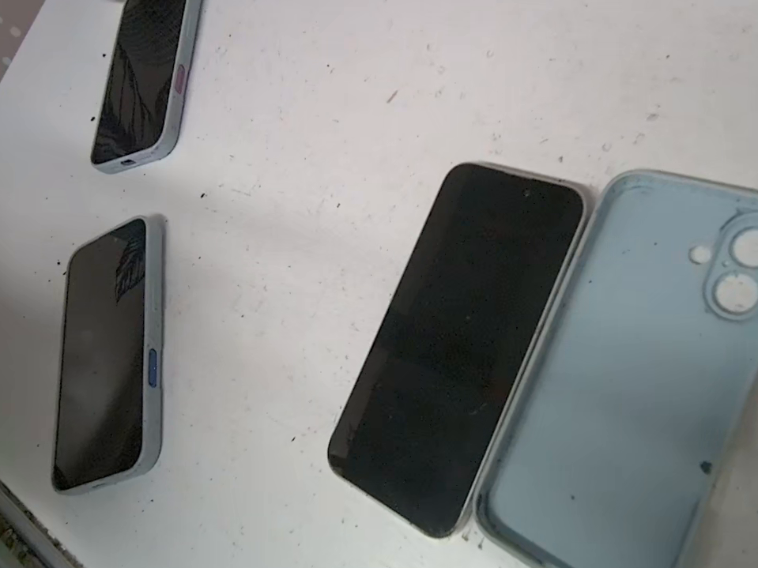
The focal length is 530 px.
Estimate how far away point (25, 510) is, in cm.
32.2
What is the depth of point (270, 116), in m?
0.326
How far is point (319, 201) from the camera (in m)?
0.292
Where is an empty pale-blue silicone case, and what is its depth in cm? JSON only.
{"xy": [631, 393], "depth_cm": 20.1}
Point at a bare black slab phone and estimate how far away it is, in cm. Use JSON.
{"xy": [454, 344], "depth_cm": 23.0}
